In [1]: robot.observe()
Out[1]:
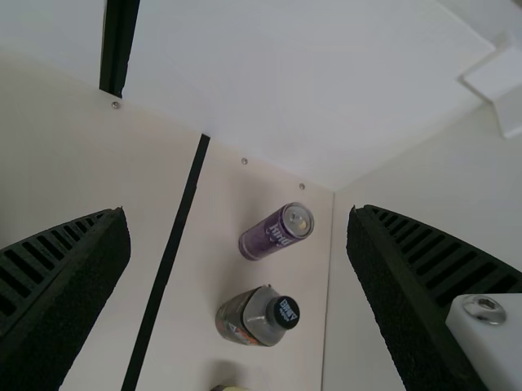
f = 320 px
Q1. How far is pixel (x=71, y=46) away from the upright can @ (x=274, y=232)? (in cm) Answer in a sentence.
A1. The Euclidean distance from pixel (x=71, y=46) to the upright can @ (x=274, y=232) measures 42.6 cm.

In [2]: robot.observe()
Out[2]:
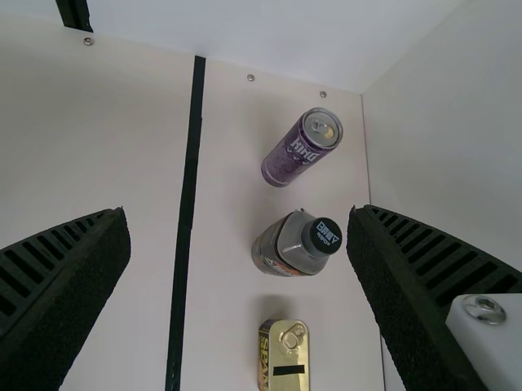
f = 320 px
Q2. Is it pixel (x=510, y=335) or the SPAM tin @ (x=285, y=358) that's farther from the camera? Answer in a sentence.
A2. Comparing pixel (x=510, y=335) with the SPAM tin @ (x=285, y=358), the object at greater depth is the SPAM tin @ (x=285, y=358).

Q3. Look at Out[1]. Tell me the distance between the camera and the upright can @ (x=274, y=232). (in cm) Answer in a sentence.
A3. The upright can @ (x=274, y=232) has a depth from the camera of 47.2 cm.

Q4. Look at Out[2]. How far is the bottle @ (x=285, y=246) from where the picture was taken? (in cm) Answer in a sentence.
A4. The depth of the bottle @ (x=285, y=246) is 35.6 cm.

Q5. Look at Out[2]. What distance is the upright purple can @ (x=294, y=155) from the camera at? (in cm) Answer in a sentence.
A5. The upright purple can @ (x=294, y=155) sits 41.1 cm from the camera.

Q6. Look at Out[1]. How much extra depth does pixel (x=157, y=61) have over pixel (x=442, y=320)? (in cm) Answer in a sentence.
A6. Relative to the camera, pixel (x=157, y=61) is deeper than pixel (x=442, y=320) by 43.0 cm.

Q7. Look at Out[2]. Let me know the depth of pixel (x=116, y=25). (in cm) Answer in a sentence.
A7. From where the picture was taken, pixel (x=116, y=25) is about 47.6 cm away.

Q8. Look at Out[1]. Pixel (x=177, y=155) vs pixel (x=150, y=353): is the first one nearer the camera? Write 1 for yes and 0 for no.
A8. 0

